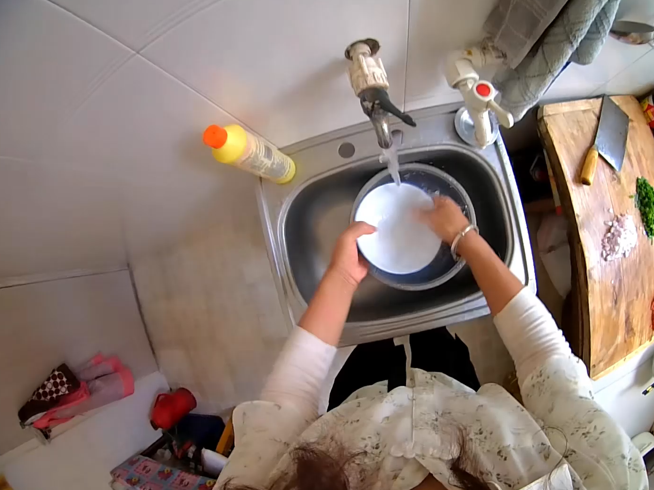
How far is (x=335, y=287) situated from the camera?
0.43 metres

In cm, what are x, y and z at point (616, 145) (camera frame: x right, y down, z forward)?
(66.9, -23.8, 39.1)

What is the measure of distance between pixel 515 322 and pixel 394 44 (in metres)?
0.40

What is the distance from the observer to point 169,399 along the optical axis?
1409 millimetres

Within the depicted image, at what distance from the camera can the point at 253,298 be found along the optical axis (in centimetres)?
151.5

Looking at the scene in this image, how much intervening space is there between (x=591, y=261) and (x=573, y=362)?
14.54 inches

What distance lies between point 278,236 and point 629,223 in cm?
78.7

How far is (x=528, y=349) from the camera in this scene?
0.965ft

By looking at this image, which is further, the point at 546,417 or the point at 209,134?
the point at 209,134

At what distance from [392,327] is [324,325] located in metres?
0.17

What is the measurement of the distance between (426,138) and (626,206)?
0.53m

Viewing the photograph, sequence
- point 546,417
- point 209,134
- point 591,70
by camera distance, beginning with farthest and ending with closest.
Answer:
point 591,70 > point 209,134 > point 546,417

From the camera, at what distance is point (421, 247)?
0.46 m

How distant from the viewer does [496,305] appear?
1.163 ft

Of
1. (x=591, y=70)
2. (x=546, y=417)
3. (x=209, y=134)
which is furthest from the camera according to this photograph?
(x=591, y=70)

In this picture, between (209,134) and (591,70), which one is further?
(591,70)

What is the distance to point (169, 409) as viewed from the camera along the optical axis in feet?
4.46

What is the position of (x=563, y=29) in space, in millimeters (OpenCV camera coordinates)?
(201, -194, 137)

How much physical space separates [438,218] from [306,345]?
269mm

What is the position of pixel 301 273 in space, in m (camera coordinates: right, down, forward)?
(-0.055, 0.060, 0.611)

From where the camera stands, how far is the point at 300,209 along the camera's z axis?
622 mm

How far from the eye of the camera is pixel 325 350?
0.40 m
